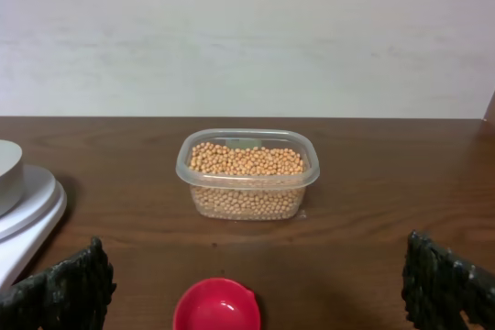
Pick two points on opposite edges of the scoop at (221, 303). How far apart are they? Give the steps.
Actual span ≈ 5.9 cm
Opposite edges: (178, 303), (256, 303)
Apparent span = 256 − 178 = 78 px
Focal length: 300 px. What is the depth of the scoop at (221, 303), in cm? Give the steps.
Distance = focal length × actual span ÷ apparent span = 300 × 5.9 ÷ 78 = 22.7 cm
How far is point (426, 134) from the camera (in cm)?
57.1
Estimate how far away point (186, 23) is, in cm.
52.0
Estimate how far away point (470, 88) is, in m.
0.615
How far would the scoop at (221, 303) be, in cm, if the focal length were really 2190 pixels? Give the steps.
Distance = focal length × actual span ÷ apparent span = 2190 × 5.9 ÷ 78 = 165.7 cm
